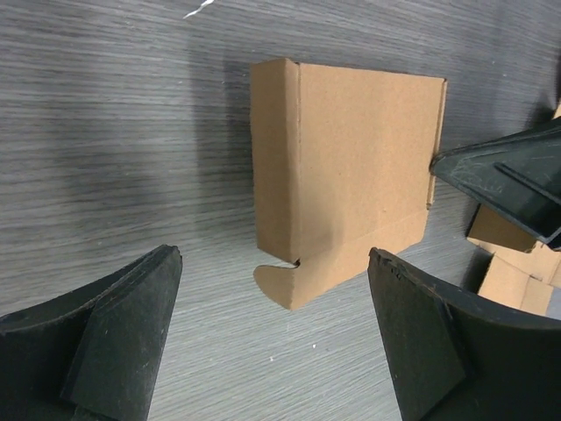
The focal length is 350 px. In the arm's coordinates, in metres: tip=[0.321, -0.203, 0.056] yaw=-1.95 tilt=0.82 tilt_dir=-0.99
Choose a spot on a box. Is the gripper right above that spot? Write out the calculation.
Box: at (345, 139)
Where the gripper would land: (270, 252)
Error right in the image ≈ 0.035 m
Error up in the image ≈ 0.048 m
Image right, in the arm's axes = (cos(yaw), sin(yaw)) = (cos(-1.95), sin(-1.95)) = (-0.370, -0.929)
Image up, in the arm's axes = (-sin(yaw), cos(yaw)) = (0.929, -0.370)
Move = error right × image right + error up × image up = 0.035 × (-0.370, -0.929) + 0.048 × (0.929, -0.370) = (0.032, -0.050) m
New position = tip + move = (0.321, -0.203) + (0.032, -0.050) = (0.353, -0.253) m
Length of the move = √(0.032² + (-0.050)²) = 0.059 m
Lined up (within 0.02 m)? 0.059 ≥ 0.02, so no
